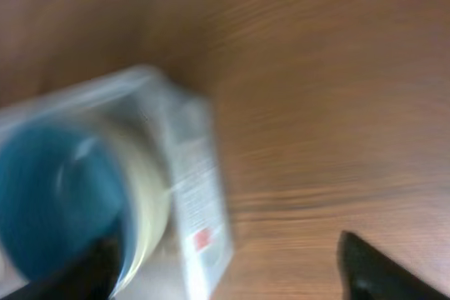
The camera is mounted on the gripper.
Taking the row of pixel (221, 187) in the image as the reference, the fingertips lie below it.
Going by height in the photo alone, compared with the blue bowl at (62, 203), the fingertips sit lower.
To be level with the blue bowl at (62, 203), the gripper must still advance 181 mm.
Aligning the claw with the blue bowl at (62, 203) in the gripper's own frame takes 184 mm left and 114 mm down.
